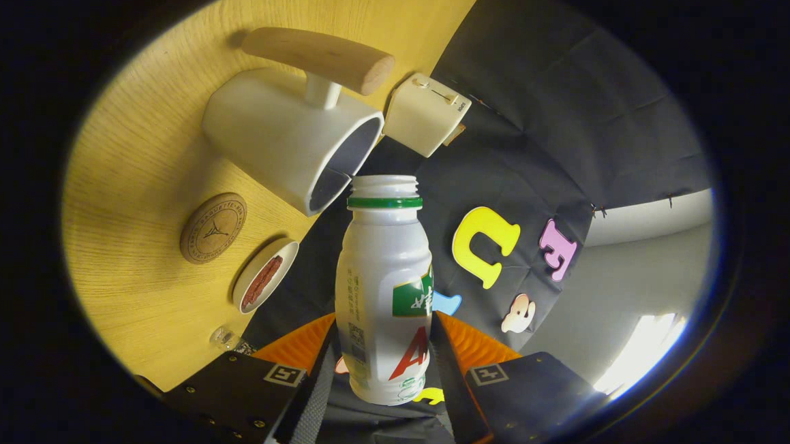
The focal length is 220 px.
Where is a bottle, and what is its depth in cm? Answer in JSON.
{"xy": [386, 258], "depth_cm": 9.3}
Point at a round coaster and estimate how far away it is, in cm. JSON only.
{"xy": [216, 220], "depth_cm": 16.6}
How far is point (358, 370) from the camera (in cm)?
10.4
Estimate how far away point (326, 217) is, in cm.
69.8
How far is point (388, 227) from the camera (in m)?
0.096
